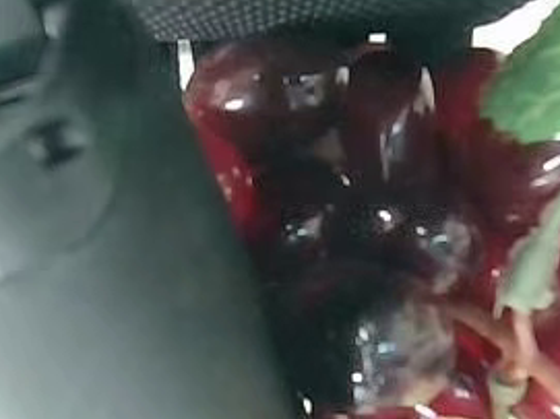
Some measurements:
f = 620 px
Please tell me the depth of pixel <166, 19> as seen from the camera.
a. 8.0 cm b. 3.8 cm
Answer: a. 8.0 cm
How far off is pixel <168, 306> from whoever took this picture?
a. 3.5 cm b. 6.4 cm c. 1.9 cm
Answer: b. 6.4 cm
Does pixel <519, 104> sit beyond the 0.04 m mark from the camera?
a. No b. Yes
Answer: b. Yes
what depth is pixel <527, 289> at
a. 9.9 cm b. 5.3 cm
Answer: a. 9.9 cm
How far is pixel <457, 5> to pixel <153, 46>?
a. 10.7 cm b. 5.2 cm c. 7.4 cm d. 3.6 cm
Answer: d. 3.6 cm
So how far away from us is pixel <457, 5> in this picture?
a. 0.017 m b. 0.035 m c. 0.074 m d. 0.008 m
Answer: c. 0.074 m
